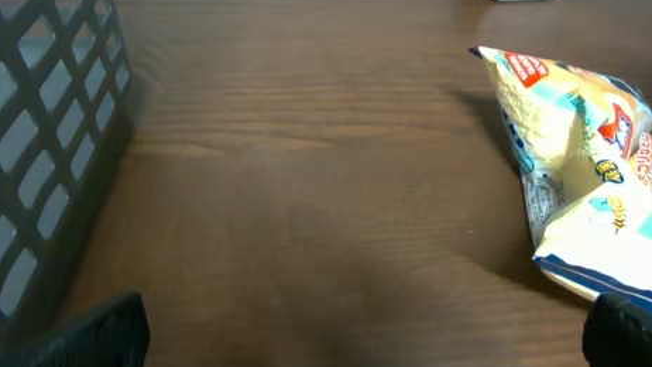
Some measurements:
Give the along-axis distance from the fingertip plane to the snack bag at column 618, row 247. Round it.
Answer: Approx. 8 cm
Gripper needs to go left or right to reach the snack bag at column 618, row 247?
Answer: Right
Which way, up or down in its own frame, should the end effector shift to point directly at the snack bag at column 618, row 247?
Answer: Down
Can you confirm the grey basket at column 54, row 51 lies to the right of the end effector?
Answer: Nope
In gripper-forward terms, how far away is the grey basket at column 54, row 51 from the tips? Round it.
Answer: Approx. 13 cm
